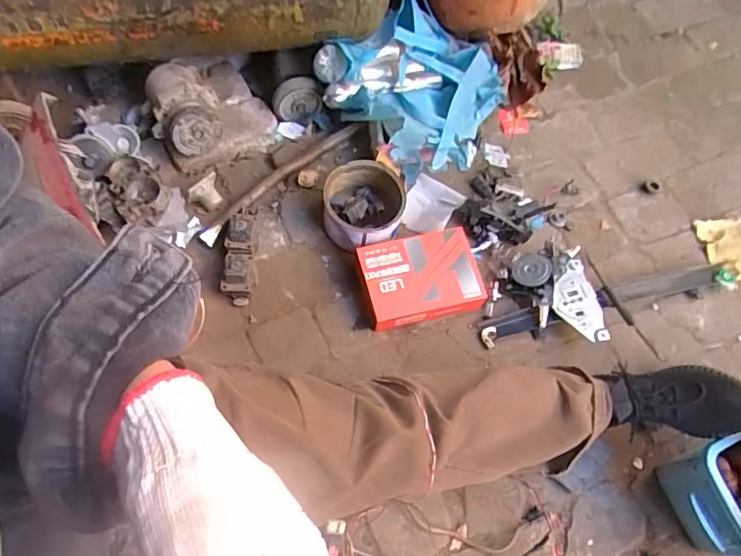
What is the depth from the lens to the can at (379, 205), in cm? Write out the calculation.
Opposite edges: (354, 160), (354, 250)
Actual size across the view ≈ 17.4 cm
Apparent size = 250 − 160 = 90 px
Focal length ≈ 520 px
Depth = focal length × actual size / apparent size = 520 × 17.4 / 90 = 100.5 cm
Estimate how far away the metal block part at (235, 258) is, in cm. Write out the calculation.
Opposite edges: (237, 213), (237, 306)
Actual size across the view ≈ 17.1 cm
Apparent size = 306 − 213 = 93 px
Depth = focal length × actual size / apparent size = 520 × 17.1 / 93 = 95.6 cm
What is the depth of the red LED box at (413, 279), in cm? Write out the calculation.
Opposite edges: (362, 287), (477, 262)
Actual size across the view ≈ 21.6 cm
Apparent size = √((477 − 362)² + (287 − 262)²) = 118 px
Depth = focal length × actual size / apparent size = 520 × 21.6 / 118 = 95.2 cm
